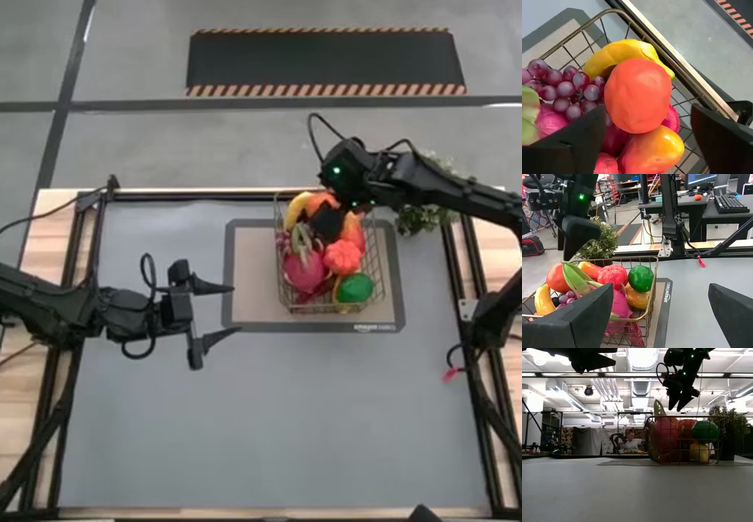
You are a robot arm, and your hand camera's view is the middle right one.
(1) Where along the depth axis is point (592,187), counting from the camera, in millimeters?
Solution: It's 316 mm away.
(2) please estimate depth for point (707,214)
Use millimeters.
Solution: That's 906 mm.
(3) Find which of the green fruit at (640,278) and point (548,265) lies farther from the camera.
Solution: Point (548,265).
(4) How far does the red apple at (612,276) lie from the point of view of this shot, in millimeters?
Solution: Its depth is about 369 mm.
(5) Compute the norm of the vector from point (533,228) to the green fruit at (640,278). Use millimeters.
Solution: About 5006 mm apart.
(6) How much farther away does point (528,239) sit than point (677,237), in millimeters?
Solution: Just about 2665 mm.
